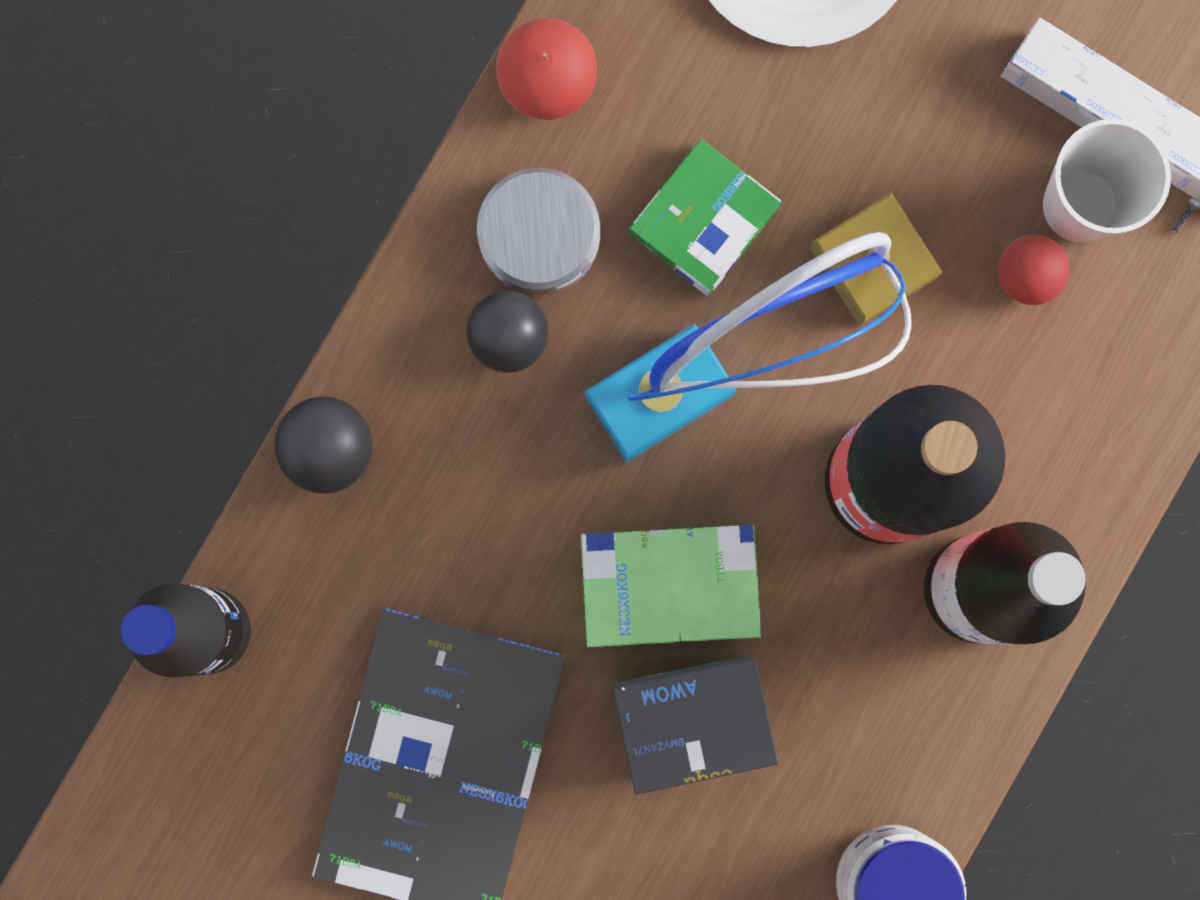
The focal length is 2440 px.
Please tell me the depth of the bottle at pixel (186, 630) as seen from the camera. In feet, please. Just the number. 5.0
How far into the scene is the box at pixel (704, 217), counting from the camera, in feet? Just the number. 5.6
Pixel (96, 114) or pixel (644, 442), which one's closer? pixel (644, 442)
